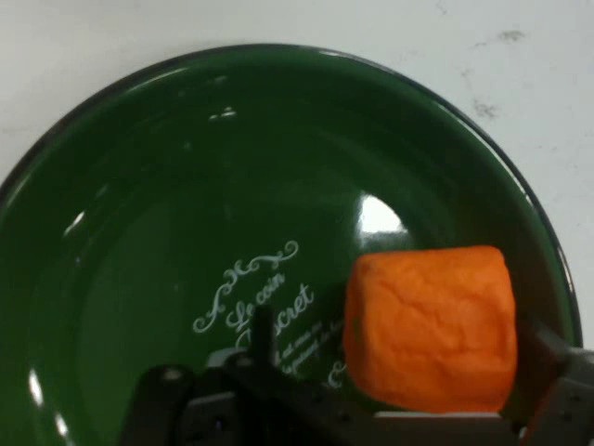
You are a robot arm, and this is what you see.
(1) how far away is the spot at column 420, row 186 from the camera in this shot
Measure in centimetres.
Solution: ~25.1 centimetres
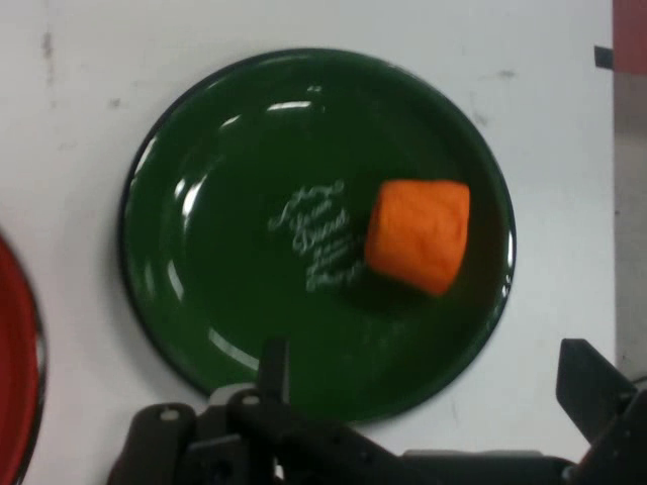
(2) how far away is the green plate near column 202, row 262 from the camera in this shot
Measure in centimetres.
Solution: ~36.1 centimetres
